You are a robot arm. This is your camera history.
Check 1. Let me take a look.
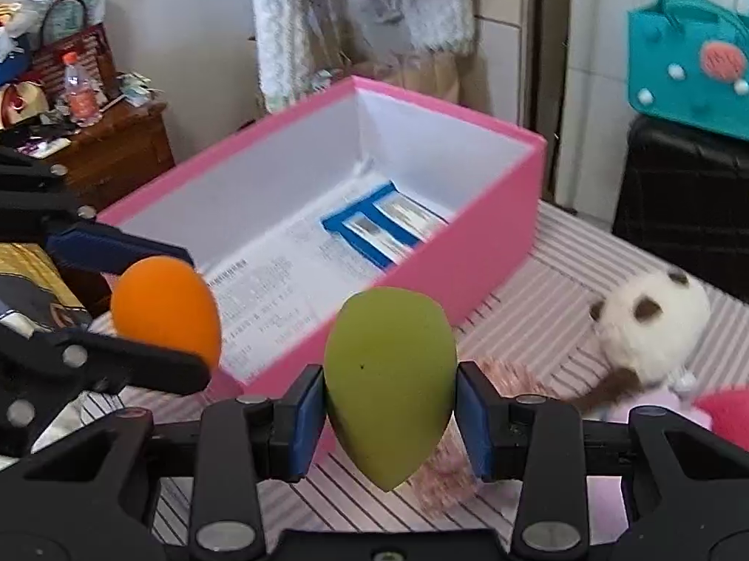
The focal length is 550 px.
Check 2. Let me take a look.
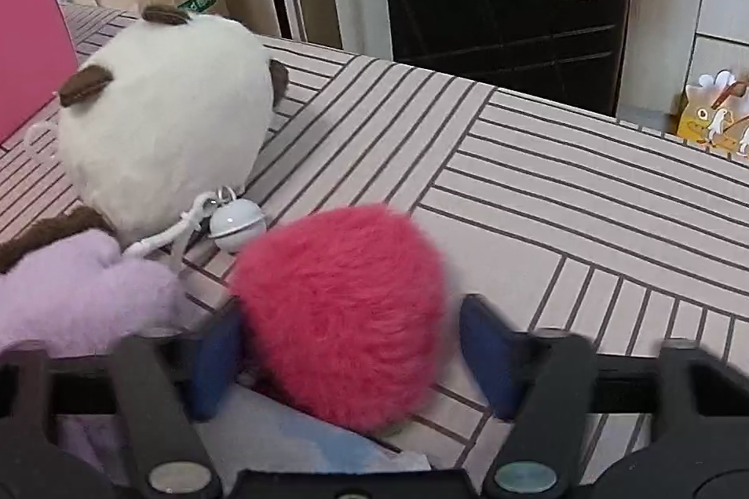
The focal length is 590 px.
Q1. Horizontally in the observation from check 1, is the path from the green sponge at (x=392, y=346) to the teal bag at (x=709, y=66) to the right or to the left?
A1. right

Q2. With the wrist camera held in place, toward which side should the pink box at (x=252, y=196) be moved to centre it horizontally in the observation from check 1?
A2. right

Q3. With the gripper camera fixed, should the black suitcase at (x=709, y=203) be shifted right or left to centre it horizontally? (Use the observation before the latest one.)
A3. left

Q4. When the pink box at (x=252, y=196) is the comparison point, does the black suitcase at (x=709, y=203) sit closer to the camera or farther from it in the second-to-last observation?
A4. farther

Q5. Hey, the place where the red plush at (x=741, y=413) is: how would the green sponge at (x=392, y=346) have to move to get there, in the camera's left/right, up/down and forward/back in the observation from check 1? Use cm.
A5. 21.2 to the right, then 7.3 down, then 13.4 forward

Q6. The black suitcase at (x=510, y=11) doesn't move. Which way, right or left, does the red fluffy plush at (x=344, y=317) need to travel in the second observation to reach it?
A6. right

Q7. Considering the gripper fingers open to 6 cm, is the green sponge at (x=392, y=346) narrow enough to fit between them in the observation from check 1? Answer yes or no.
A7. Yes.

